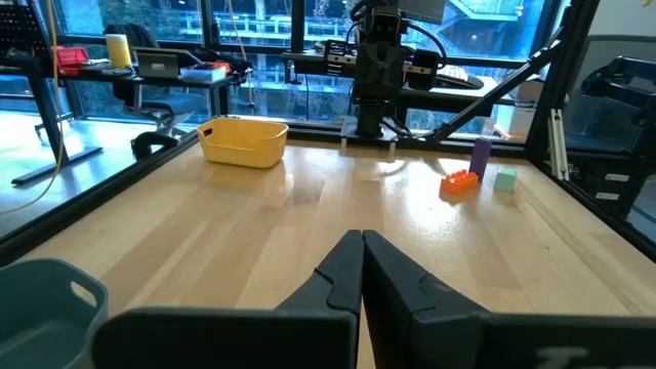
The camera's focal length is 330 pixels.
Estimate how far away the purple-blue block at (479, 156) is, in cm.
60.0
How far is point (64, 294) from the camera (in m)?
0.275
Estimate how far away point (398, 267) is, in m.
0.076
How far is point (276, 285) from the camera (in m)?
0.342
